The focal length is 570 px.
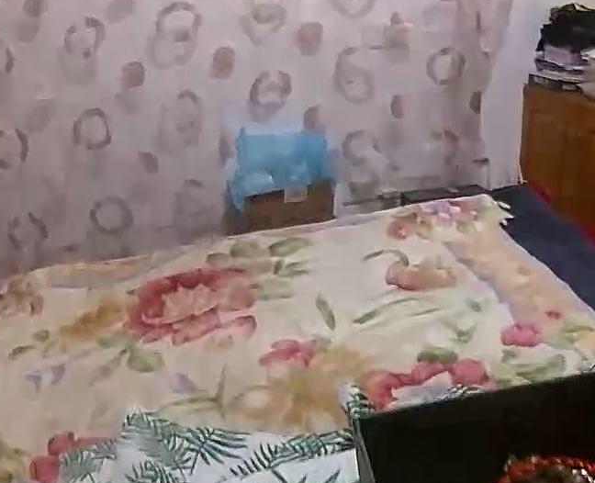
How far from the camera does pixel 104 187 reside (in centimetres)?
196.2

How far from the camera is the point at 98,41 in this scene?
70.58 inches

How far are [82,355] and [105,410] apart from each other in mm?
199

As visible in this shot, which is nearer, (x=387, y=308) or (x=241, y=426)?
(x=241, y=426)

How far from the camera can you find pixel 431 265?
1.14 metres

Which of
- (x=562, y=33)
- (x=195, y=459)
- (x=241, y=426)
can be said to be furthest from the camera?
(x=562, y=33)

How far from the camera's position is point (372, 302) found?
102.9cm

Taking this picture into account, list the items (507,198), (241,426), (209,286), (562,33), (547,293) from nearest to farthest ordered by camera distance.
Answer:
(241,426) → (547,293) → (209,286) → (507,198) → (562,33)

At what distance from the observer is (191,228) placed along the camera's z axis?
2084 mm

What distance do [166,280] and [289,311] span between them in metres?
0.33

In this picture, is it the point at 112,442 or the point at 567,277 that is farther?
the point at 567,277

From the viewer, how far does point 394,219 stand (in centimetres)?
136.0

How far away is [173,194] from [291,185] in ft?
1.44

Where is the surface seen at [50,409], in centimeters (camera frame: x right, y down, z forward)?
(-41.7, 23.7, 84.0)

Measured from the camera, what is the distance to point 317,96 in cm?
203.6

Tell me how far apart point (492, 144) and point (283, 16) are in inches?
38.58

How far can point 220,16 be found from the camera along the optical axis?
6.123ft

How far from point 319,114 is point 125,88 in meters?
0.71

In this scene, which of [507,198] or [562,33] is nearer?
[507,198]

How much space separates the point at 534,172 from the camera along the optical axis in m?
2.14

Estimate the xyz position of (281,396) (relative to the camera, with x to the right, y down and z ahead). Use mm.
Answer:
(-26, 216, 783)

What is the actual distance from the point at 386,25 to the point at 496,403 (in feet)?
6.36

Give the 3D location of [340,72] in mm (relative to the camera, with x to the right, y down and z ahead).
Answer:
(122, -622, 2012)
